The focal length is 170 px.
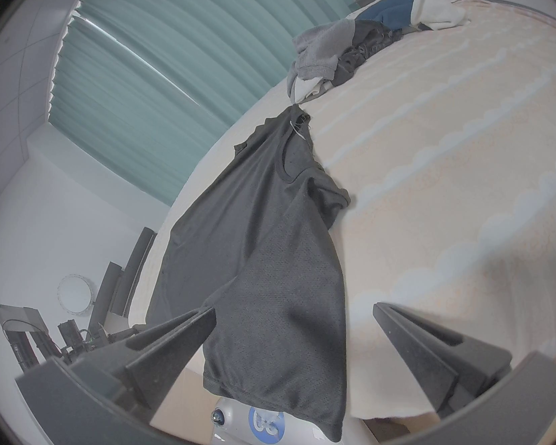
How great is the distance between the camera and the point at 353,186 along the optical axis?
14.3cm

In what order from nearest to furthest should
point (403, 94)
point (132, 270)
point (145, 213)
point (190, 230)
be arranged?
point (403, 94), point (190, 230), point (132, 270), point (145, 213)

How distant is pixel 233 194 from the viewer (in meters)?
0.328

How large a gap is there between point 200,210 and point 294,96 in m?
0.382

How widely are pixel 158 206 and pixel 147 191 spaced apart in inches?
11.21

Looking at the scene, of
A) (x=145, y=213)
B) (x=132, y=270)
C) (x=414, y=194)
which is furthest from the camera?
(x=145, y=213)

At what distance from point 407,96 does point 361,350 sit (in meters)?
0.254

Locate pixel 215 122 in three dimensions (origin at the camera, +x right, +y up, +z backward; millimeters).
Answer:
(-646, 1004, -1563)

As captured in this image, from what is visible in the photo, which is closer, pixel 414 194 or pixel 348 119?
pixel 414 194

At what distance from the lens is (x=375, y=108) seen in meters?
0.173

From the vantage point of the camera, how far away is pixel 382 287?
0.289ft

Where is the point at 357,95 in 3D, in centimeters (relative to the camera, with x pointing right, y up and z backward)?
(12.2, 20.1, -21.8)

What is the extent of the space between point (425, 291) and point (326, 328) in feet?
0.206

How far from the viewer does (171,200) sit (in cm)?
245.7

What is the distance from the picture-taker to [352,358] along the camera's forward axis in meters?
0.079

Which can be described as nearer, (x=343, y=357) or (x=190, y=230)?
(x=343, y=357)

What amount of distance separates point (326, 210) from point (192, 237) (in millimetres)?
351

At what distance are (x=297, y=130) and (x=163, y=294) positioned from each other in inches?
18.42

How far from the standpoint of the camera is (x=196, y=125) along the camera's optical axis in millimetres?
1579

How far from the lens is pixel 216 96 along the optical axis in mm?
1356

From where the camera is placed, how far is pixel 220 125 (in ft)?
5.210

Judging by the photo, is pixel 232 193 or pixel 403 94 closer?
pixel 403 94

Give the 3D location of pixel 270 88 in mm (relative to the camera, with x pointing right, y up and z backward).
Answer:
(-81, 1185, -1299)
